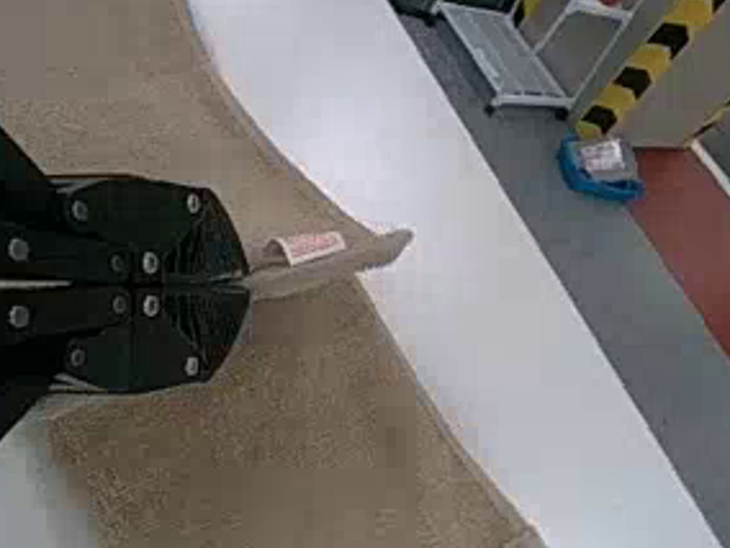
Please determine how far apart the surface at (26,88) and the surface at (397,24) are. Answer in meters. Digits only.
0.33
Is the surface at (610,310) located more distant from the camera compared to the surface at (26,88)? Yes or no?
Yes.
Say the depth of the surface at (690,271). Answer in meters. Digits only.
1.96
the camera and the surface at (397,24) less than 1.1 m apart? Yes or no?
Yes.
